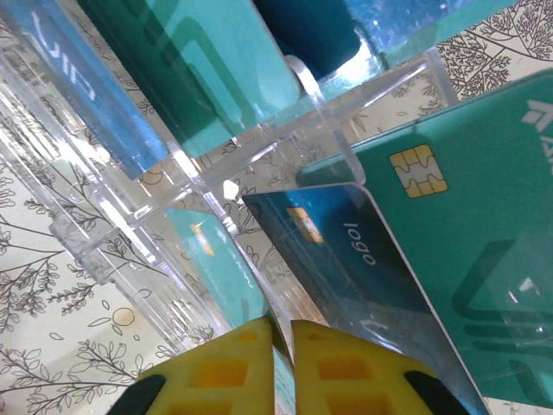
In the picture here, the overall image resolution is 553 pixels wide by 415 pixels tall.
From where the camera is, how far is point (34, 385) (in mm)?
144

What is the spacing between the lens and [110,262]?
14.3cm

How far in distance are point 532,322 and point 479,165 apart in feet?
0.133

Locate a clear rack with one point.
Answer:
(259,147)

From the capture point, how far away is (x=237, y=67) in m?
0.062

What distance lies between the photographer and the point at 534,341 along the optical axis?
7.7 cm

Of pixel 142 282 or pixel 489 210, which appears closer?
pixel 489 210

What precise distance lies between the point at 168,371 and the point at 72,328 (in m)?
0.106

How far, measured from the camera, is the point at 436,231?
7.5 cm

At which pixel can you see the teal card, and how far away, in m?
(484,216), 0.067 m

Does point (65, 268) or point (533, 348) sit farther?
point (65, 268)

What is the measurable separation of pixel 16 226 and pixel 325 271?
0.405 feet

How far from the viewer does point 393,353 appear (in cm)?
7.0

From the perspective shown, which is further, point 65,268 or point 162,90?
point 65,268

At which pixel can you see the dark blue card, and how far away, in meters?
(346, 251), 0.079 meters

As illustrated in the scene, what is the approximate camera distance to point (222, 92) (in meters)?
0.069

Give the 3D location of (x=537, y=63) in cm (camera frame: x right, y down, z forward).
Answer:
(13.9, -7.7, 17.9)

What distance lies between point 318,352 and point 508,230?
4.6cm

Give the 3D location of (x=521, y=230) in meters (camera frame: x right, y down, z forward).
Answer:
(0.047, 0.004, 0.064)

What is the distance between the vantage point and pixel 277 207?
9.2 centimetres
